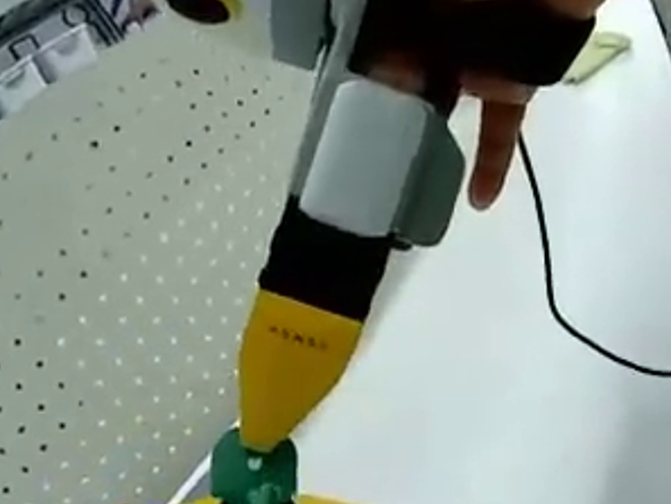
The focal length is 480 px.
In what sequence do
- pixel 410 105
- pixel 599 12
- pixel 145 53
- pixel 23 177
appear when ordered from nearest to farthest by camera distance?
pixel 410 105, pixel 23 177, pixel 145 53, pixel 599 12

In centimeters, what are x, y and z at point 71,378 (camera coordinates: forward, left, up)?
(33.4, 21.1, -10.3)

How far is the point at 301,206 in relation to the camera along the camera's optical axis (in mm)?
102

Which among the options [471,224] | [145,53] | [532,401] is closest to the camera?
[532,401]

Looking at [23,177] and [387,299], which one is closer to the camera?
[23,177]

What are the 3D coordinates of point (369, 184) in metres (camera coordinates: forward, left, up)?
(0.100, -0.007, 0.014)

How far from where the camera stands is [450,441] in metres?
0.36

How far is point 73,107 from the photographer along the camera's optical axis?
0.33m

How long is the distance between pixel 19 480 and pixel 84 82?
1.109 feet

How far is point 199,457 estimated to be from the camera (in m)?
0.43

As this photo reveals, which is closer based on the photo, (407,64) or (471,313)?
(407,64)

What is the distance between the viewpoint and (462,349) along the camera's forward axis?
0.43 m

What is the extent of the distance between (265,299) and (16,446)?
1.087 feet

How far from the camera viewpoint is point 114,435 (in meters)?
0.36

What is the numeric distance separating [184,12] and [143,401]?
0.35 meters

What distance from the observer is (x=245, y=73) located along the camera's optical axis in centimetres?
46.6

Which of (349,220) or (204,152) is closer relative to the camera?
(349,220)

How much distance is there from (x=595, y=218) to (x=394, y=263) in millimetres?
252

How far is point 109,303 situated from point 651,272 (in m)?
0.49

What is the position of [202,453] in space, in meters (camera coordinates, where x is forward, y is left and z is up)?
(0.432, 0.128, -0.201)

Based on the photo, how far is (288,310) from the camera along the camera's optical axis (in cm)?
10.6

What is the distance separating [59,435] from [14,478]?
0.184 feet

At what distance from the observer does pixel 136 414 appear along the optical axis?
0.38 meters
